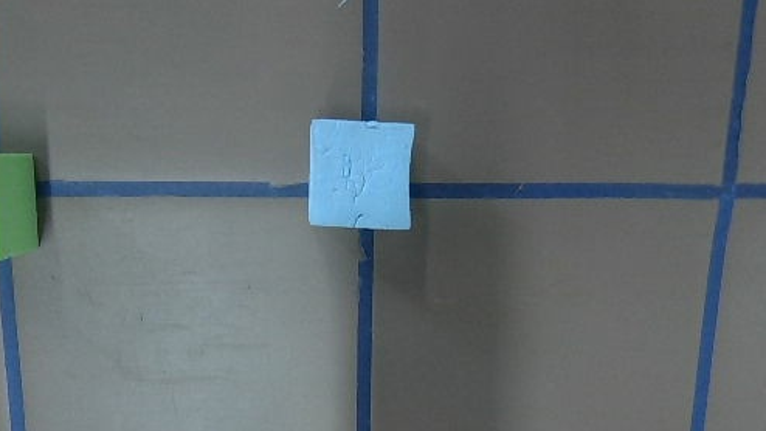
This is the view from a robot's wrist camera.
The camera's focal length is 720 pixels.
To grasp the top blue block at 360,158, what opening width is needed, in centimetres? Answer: roughly 5.6 cm
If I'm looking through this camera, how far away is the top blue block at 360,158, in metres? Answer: roughly 0.410 m
